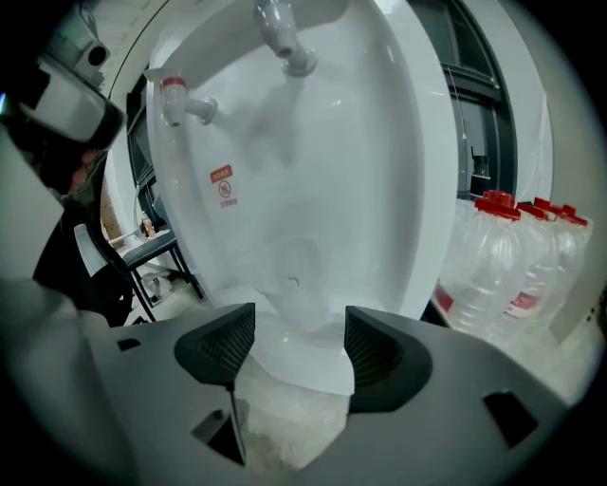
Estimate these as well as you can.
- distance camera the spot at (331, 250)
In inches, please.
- 5.6 in.
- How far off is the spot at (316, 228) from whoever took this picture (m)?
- 0.138 m.
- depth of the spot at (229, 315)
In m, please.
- 0.065 m.
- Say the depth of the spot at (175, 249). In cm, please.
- 66.9 cm.
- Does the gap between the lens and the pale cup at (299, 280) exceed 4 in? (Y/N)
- Y.
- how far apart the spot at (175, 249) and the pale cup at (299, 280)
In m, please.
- 0.876 m.
